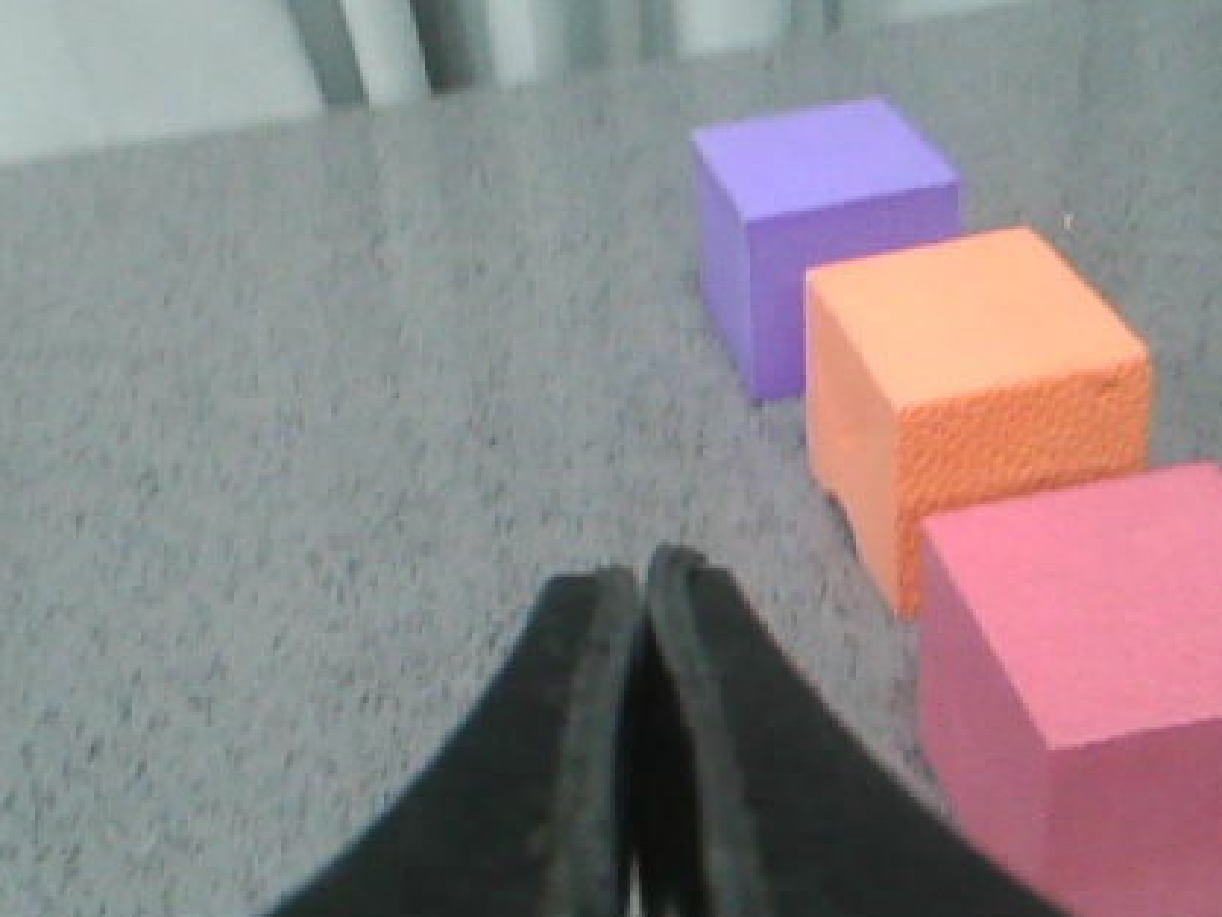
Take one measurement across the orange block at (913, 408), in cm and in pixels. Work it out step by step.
Physical size ~ 8.3 cm
Endpoints: (816, 471), (1095, 293)
Size in the image = sqrt((1095 - 816)**2 + (471 - 293)**2) = 331 px
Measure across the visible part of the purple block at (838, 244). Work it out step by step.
Physical size ~ 8.0 cm
Endpoints: (701, 269), (958, 224)
Size in the image = sqrt((958 - 701)**2 + (269 - 224)**2) = 261 px
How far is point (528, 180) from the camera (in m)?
0.549
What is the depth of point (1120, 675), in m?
0.235
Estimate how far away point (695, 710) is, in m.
0.094
